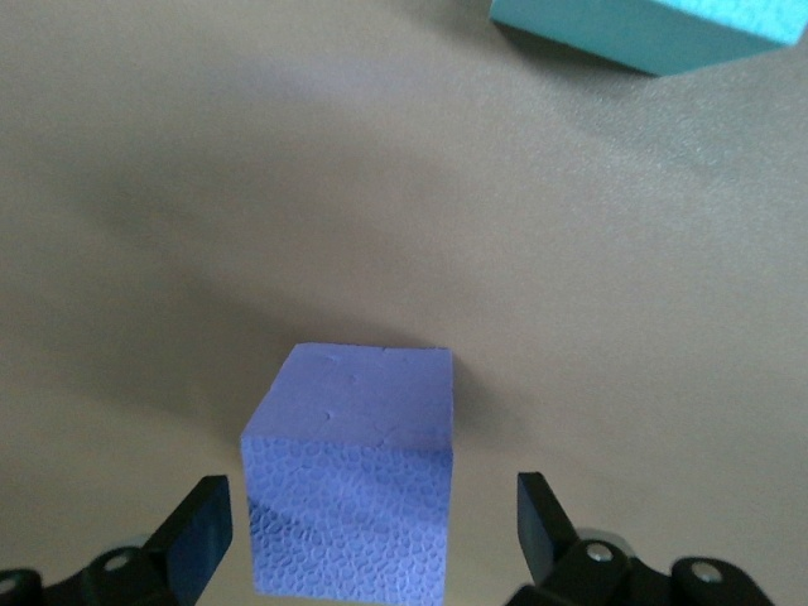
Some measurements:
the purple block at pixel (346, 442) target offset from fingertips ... 0.5 centimeters to the left, then 2.9 centimeters up, then 3.5 centimeters back
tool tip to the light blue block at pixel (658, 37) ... 14.9 centimeters
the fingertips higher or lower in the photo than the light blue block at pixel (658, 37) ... lower
